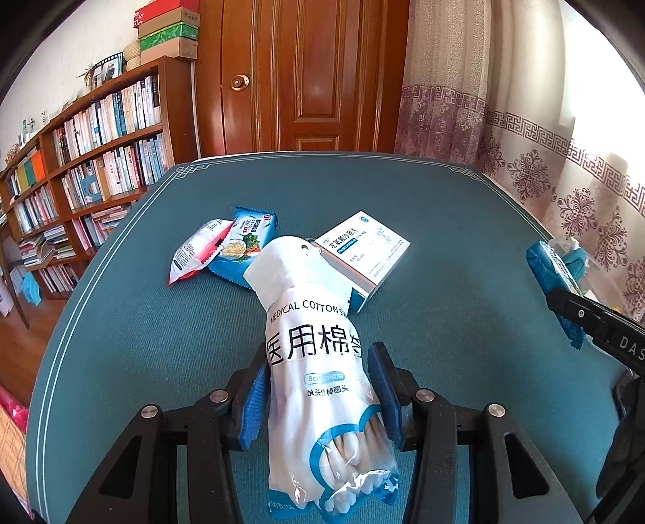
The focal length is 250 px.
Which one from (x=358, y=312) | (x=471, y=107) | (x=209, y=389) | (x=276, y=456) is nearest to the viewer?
(x=276, y=456)

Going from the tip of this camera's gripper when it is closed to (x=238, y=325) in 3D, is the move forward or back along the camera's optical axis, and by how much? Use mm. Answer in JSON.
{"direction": "forward", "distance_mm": 54}

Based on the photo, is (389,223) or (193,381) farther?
(389,223)

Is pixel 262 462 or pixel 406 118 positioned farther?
pixel 406 118

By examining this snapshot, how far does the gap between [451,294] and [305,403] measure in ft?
0.631

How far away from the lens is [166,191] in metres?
0.361

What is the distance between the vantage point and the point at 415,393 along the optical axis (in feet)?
0.248

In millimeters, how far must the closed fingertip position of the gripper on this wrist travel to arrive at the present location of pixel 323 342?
40

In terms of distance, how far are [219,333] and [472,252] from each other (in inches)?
11.49

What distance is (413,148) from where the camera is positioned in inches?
26.30

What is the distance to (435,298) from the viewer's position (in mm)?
214

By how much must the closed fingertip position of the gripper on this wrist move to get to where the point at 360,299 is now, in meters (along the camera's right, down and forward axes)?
(0.027, -0.023, 0.047)

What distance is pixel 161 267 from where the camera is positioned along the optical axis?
227 mm

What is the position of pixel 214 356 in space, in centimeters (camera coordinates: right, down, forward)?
(-8.1, 5.4, 16.3)

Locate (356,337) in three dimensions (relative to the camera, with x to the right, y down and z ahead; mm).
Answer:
(14, 23, 105)

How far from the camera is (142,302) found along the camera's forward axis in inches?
7.57

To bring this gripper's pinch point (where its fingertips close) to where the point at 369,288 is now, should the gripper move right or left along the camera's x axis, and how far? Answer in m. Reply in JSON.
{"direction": "right", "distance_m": 0.034}

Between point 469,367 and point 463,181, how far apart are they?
0.446 m

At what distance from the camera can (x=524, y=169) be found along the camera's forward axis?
0.430 metres

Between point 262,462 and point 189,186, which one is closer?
point 262,462

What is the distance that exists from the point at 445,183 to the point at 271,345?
18.66 inches

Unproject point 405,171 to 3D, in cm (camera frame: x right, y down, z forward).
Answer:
(16.1, -22.3, 44.0)

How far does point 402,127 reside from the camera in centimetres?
72.9

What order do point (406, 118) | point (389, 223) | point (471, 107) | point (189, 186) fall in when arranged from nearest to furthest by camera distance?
point (389, 223) < point (189, 186) < point (471, 107) < point (406, 118)

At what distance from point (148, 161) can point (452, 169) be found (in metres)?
1.053

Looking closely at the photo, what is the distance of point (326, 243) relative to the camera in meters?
0.203

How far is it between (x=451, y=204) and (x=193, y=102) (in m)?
1.020
